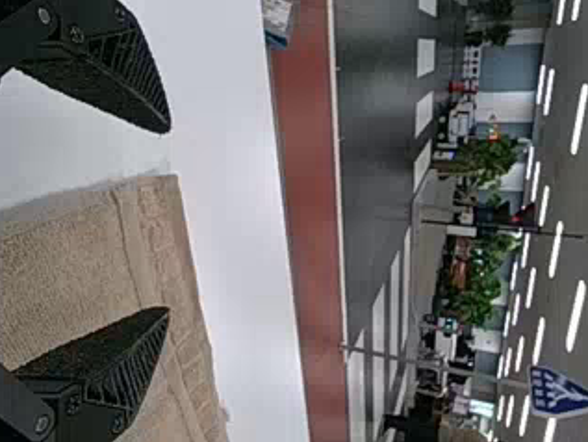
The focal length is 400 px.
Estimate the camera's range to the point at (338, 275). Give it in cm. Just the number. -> 337.7
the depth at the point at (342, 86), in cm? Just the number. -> 307.7
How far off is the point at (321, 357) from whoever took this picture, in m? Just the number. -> 3.192
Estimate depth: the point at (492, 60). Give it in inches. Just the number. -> 512.2
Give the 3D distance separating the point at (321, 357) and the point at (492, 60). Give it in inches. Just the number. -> 529.1
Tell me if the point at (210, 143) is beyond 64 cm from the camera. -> no
